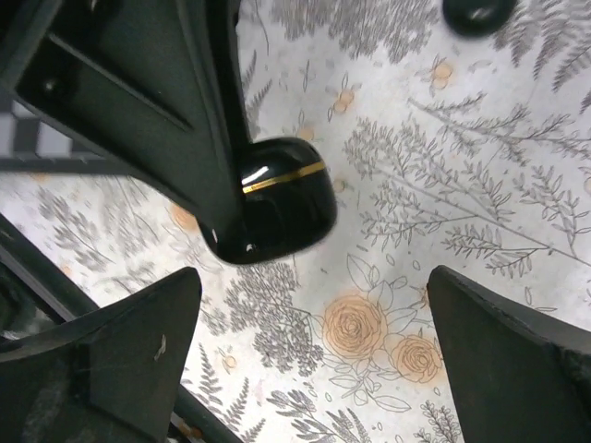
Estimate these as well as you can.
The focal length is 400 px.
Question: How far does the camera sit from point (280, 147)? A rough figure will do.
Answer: Approximately 14 centimetres.

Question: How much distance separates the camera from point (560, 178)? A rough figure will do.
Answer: It's about 21 centimetres away.

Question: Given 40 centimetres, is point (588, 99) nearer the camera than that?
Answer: Yes

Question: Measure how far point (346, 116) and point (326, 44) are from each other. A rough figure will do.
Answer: That's roughly 5 centimetres.

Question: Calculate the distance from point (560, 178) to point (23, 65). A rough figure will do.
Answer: Just about 24 centimetres.

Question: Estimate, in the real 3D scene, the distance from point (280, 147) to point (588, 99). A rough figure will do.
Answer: 18 centimetres or so.

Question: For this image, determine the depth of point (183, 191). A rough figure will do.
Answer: Estimated at 14 centimetres.

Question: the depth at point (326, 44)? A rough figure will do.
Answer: About 27 centimetres from the camera.

